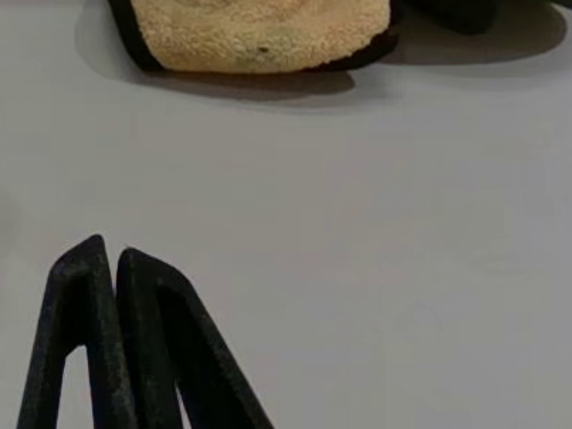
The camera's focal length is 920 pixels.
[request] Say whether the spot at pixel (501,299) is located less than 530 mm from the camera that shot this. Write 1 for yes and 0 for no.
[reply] 1
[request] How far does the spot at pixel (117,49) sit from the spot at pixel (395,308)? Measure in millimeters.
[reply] It comes to 147 mm.
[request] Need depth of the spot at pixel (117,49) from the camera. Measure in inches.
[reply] Its depth is about 14.4 in.
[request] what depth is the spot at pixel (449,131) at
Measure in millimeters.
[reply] Maybe 378 mm.
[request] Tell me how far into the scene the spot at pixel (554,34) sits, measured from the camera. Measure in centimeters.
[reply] Somewhere near 42.4 cm.
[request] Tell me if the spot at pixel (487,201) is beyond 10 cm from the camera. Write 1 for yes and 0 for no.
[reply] 1
